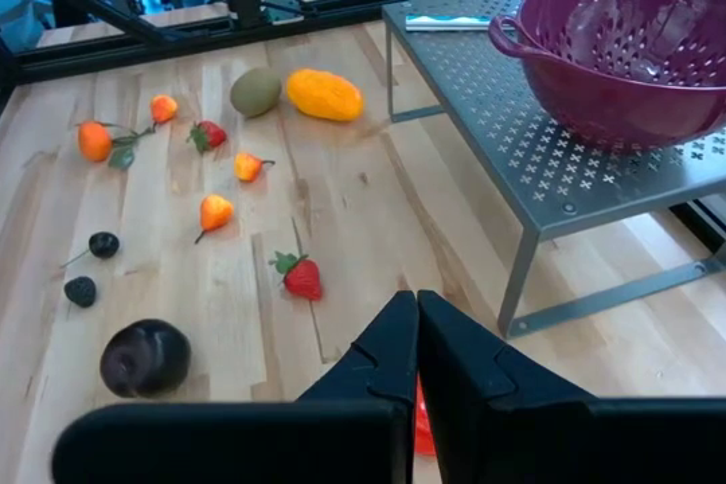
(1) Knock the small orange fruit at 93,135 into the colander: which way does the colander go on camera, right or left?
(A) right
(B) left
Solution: (A) right
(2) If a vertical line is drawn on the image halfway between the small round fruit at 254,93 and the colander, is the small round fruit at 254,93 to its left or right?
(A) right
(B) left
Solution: (B) left
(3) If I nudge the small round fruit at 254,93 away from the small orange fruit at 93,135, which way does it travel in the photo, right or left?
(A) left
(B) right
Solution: (B) right
